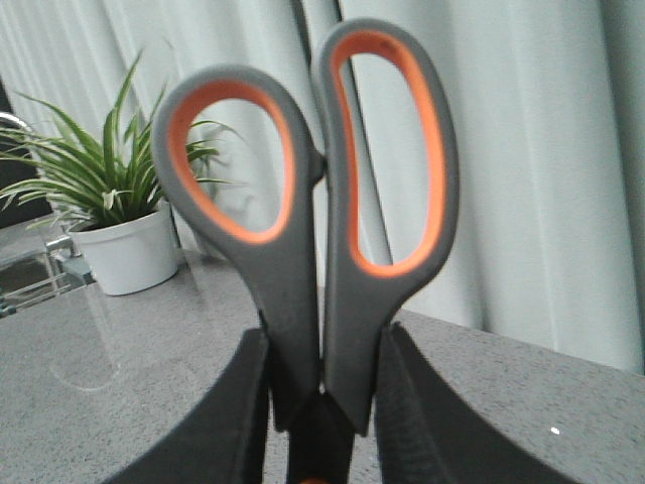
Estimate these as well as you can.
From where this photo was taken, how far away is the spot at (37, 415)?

553 millimetres.

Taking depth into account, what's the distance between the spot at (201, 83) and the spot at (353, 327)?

72 millimetres.

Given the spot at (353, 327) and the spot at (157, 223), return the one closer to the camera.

The spot at (353, 327).

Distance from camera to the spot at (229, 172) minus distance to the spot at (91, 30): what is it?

-150 millimetres.

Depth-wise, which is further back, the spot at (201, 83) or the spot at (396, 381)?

The spot at (201, 83).

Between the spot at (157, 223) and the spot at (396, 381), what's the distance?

866 millimetres.

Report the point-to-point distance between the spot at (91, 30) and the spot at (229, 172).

446 millimetres.

